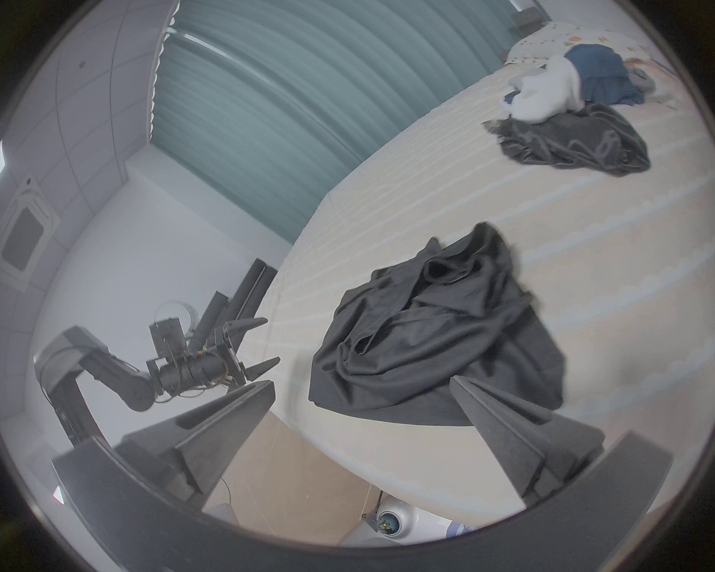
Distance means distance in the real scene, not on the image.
distance from pixel <496, 350> to pixel <266, 402> is roughly 0.164 meters
The distance from the camera to pixel <458, 286> exceeds that to pixel <266, 402> by 0.102 meters.
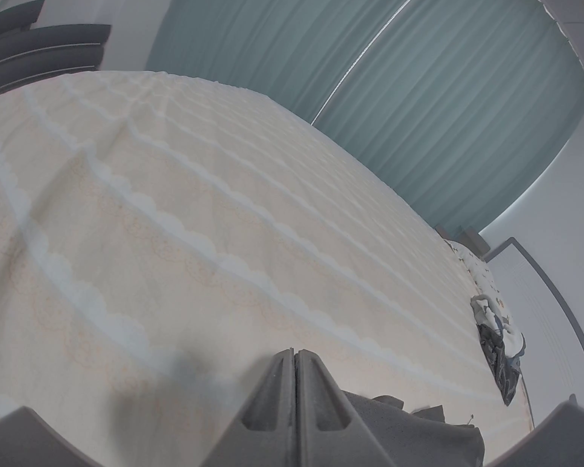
distance from pixel <183, 163> to pixel <211, 367> is roughly 0.190 meters
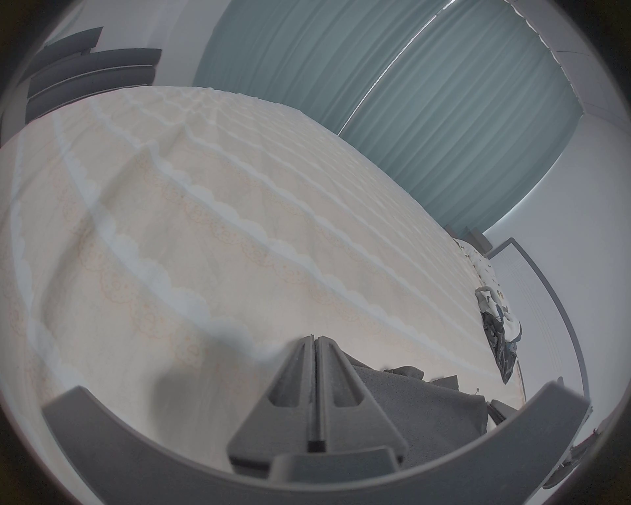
distance from pixel <461, 198> to pixel <195, 192> is roughly 1.869 meters
